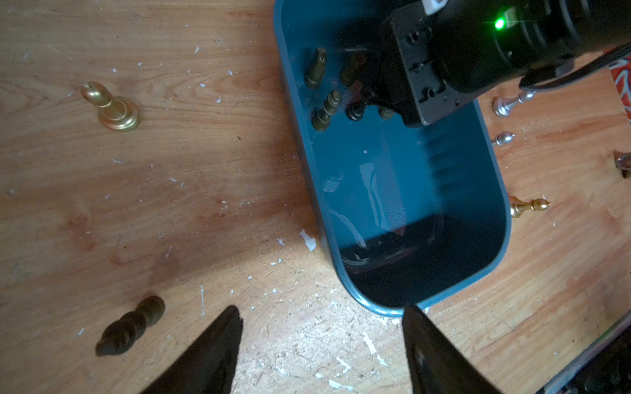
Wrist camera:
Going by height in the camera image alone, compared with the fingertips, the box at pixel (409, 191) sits higher.
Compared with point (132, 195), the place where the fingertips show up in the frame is lower.
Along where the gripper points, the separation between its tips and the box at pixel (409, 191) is 14.8 centimetres.
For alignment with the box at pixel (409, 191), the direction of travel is right.
